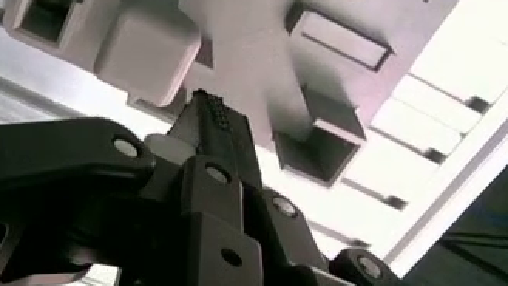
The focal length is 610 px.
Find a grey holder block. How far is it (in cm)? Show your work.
Pixel: (320, 158)
Opposite edges: (298, 173), (342, 102)
Size in the image = sqrt((342 - 298)**2 + (173 - 102)**2) = 84 px
True size ~ 4.8 cm
Depth = focal length * true size / size in the image = 610 * 4.8 / 84 = 34.9 cm
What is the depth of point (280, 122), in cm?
36.4
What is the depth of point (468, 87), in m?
0.355
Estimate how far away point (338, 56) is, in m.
0.328
